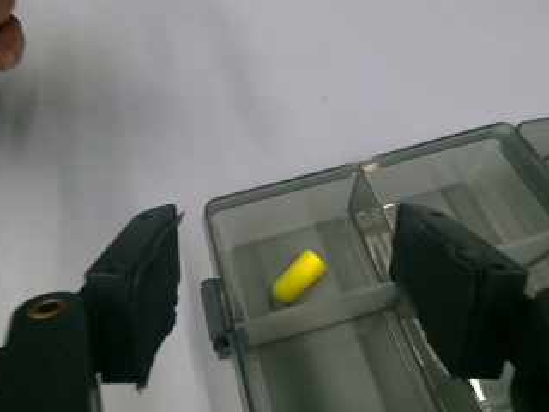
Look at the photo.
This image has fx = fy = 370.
From the lens, the surface at 198,145 is about 21 cm away.
Looking through the camera, the surface at 165,54 is about 25 cm away.
From where the picture was taken, the surface at 532,388 is about 6 cm away.
The distance separating the surface at 165,54 and the surface at 4,28 is roughly 10 cm.
From the lens, the surface at 392,93 is about 22 cm away.
As far as I can tell, the surface at 4,28 is 17 cm from the camera.
From the viewpoint of this photo, the surface at 520,175 is 16 cm away.
